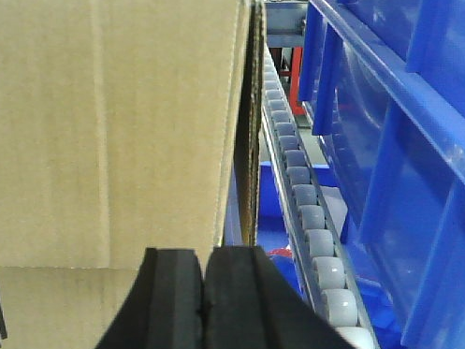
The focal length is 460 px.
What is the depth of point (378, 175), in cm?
36.2
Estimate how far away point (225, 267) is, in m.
0.10
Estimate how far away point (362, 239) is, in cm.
39.4
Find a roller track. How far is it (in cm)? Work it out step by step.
Location: (311, 225)
Edges: (285, 224), (327, 208)
Size in the image = sqrt((327 - 285)**2 + (224 - 208)**2) = 45 px
Actual size ~ 4.6 cm
Depth = focal length * actual size / size in the image = 460 * 4.6 / 45 = 47.0 cm
